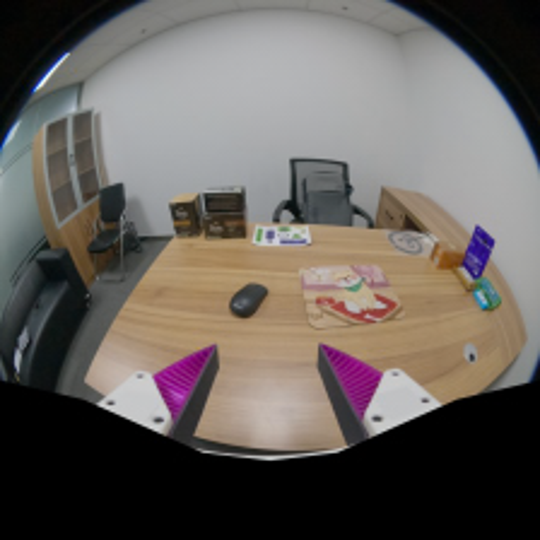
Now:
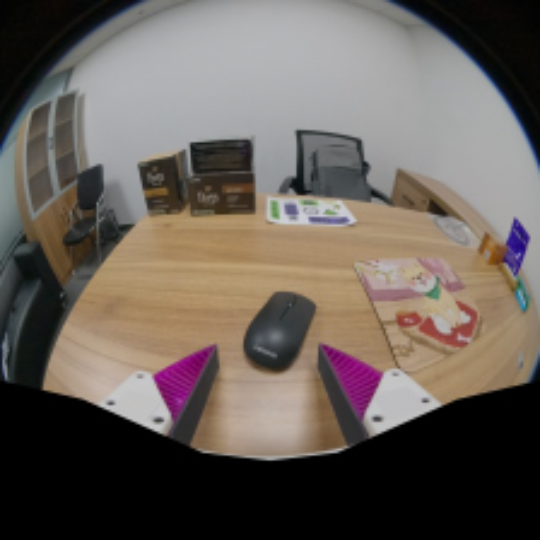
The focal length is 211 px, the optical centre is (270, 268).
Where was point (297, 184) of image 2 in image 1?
[292, 205]
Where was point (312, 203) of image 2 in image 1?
[286, 229]
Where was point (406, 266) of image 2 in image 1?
[338, 270]
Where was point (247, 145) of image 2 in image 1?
[239, 196]
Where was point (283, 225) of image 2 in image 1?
[262, 246]
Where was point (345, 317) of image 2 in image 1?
[284, 297]
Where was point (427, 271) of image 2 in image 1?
[356, 274]
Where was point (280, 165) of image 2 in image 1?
[280, 186]
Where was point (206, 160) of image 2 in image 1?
[214, 204]
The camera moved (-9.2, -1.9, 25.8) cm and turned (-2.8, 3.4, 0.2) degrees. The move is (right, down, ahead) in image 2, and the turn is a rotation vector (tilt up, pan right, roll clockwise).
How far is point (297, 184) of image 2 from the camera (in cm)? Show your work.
In image 1: (292, 205)
Lens distortion: too large to triangulate
Depth by eye ≈ 115.3 cm
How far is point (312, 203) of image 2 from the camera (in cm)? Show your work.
In image 1: (286, 229)
Lens distortion: small
Corrected for the turn = (286, 229) rotated by (2.8, -3.4, -0.2) degrees = (273, 218)
Parallax in x = 273 - 312 = -39 px
Pixels from centre = 273 - 270 = 3 px
Depth = (focal length × move right - pixels from centre × move ahead) / parallax = (211 × (-9.2) - 3 × 25.8) / (-39) = (-1941.2 - 77.4) / (-39) = -2018.6 / (-39) = 51.8 cm
